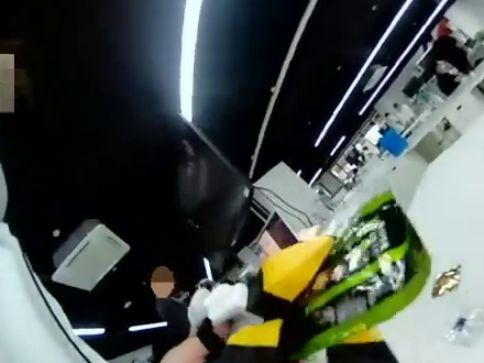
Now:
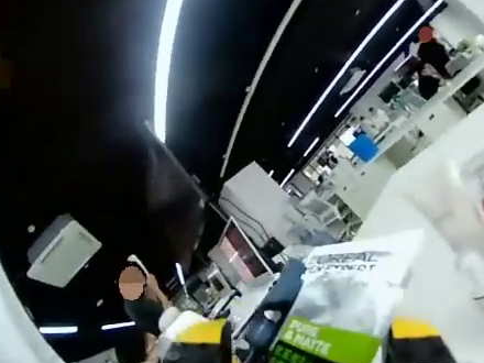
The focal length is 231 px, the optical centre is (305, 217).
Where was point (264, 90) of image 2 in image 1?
[289, 89]
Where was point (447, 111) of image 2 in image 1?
[473, 101]
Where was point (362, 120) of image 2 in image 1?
[387, 116]
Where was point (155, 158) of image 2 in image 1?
[191, 152]
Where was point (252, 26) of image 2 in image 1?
[272, 25]
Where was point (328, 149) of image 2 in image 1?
[354, 147]
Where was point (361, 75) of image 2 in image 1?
[383, 71]
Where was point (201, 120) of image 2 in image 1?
[228, 121]
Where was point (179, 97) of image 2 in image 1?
[204, 98]
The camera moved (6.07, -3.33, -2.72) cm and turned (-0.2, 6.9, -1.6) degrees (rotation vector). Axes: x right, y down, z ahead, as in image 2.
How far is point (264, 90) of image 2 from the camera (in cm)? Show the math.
Same point in image 1: (289, 89)
Lens distortion: too large to triangulate
Estimated depth: about 329.9 cm
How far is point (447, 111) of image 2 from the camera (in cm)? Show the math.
Same point in image 1: (473, 101)
Lens distortion: too large to triangulate
Estimated depth: about 175.8 cm
